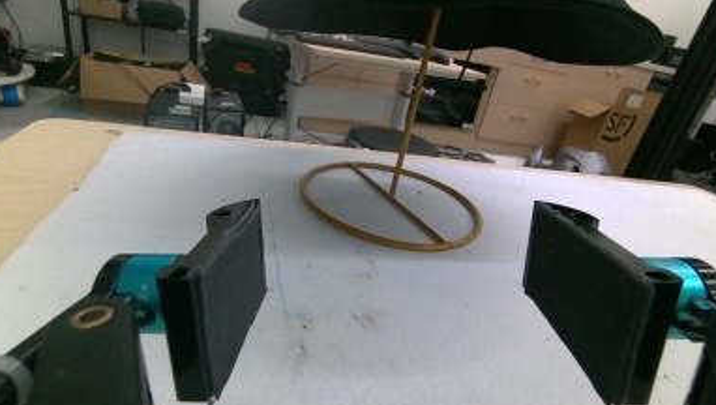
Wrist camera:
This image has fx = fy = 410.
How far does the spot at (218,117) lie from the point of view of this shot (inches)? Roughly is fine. 65 inches.
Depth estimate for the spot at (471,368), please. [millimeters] 201 millimeters.
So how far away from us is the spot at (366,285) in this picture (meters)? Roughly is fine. 0.25 meters.
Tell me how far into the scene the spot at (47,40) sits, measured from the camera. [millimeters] 2650 millimeters.
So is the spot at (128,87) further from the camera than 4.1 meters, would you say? No.
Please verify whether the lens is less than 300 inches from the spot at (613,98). Yes.
